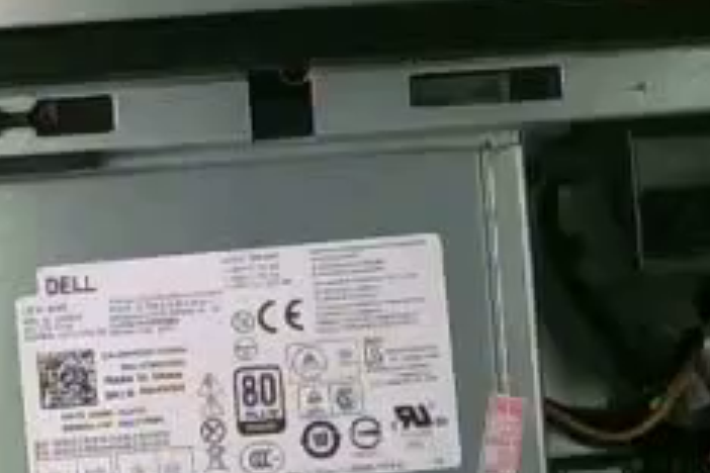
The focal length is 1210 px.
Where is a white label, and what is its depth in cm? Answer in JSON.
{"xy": [253, 368], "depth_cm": 21.6}
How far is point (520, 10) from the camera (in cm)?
21.0
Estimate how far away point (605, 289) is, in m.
0.367
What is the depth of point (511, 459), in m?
0.217
